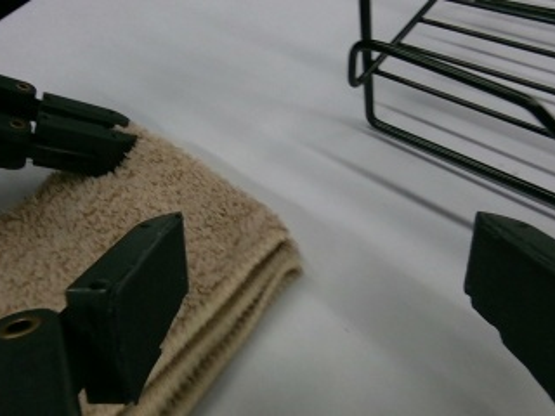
Which one is closer to the lens, the towel located at (x=56, y=234) or pixel (x=238, y=323), in this image? Format: JSON
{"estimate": "pixel (x=238, y=323)"}
In terms of distance to the camera, which is greater: pixel (x=6, y=42) or pixel (x=524, y=189)? Format: JSON
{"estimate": "pixel (x=6, y=42)"}
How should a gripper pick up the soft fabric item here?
Pinch its folded layers together and lift gently.
what is distance between pixel (x=16, y=40) and the towel located at (x=56, y=234)
I need it in inches. Format: JSON
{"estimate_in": 8.4}
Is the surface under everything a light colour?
Yes, it's whitish.
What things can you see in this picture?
A folded tan towel, a black wire rack, black gripper parts and a white surface.
